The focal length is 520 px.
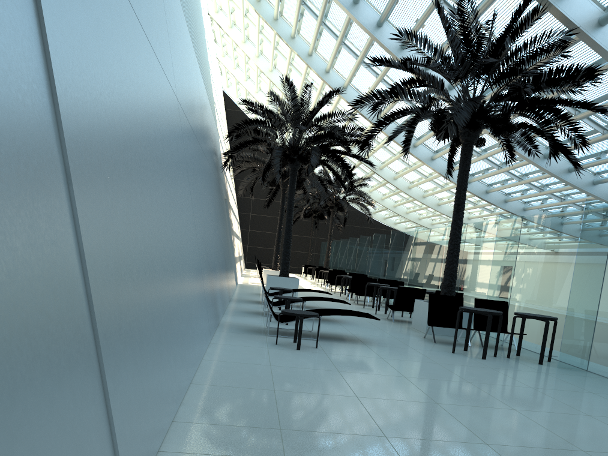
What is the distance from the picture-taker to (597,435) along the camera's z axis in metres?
4.45

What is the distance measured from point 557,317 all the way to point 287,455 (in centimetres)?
752

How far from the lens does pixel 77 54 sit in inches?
111

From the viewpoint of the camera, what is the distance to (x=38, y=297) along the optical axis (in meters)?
1.82

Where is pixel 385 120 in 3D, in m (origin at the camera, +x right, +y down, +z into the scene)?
(1.82, -2.35, 12.30)

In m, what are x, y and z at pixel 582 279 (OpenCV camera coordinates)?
(4.34, 0.79, 8.14)

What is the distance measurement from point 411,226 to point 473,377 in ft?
113

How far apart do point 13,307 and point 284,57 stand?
25967 mm

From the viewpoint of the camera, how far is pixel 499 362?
26.3 feet

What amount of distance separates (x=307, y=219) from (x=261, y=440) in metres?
38.4

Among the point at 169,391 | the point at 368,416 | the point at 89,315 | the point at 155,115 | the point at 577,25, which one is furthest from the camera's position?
the point at 577,25

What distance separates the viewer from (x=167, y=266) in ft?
14.8

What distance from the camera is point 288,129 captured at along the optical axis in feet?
56.1

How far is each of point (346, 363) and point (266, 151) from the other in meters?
16.2

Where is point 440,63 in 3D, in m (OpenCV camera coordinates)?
(2.43, -2.86, 10.01)

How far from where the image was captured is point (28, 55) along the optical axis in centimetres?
217

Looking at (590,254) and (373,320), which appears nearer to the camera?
(590,254)

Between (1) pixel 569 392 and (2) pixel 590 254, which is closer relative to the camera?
(1) pixel 569 392

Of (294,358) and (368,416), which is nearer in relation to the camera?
(368,416)

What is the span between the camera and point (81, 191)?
8.12 feet

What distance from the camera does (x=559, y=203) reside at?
2107 cm

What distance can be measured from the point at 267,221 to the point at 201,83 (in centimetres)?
2757

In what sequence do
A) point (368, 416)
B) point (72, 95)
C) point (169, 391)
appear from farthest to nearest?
point (368, 416) → point (169, 391) → point (72, 95)
